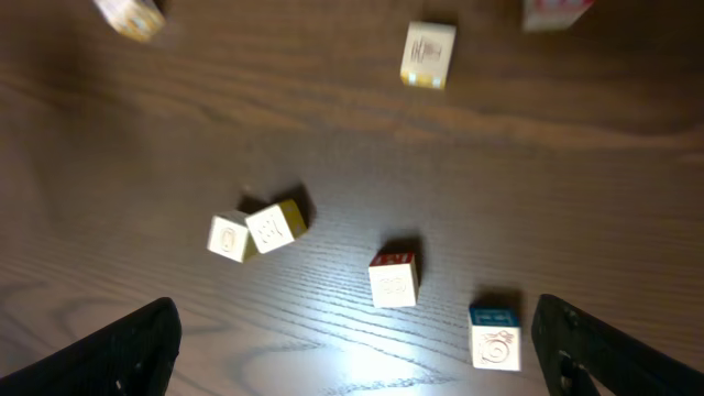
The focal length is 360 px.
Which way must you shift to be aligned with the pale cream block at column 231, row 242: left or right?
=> The answer is left.
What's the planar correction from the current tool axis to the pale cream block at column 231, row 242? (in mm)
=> It's 92 millimeters to the left and 76 millimeters down.
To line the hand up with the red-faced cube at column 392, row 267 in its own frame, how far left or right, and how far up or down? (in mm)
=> To center the red-faced cube at column 392, row 267 on the tool axis, the gripper moves 29 millimeters to the right and 76 millimeters down.
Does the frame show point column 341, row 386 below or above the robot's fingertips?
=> In the frame, point column 341, row 386 is below the robot's fingertips.
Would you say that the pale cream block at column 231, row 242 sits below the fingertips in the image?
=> No.
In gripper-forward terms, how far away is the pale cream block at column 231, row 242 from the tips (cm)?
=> 16.4 centimeters more.
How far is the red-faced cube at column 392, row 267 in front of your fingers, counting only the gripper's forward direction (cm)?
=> I'd say 13.3 centimeters.
